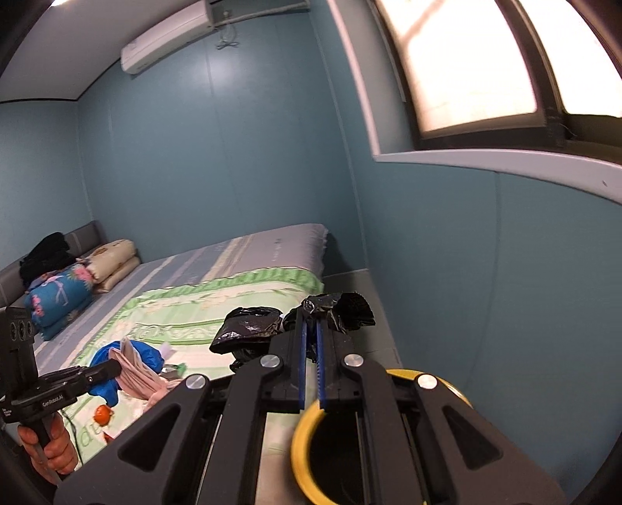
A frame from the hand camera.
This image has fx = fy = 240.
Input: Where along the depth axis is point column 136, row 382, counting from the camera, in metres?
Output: 0.164 m.
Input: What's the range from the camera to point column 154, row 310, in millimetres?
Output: 857 mm.
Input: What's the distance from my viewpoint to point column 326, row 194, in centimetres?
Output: 167.3 cm.
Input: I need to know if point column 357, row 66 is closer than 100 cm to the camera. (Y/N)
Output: Y.
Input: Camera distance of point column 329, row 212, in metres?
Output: 1.720 m.
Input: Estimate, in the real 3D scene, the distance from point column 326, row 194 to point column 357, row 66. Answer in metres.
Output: 1.035 m.
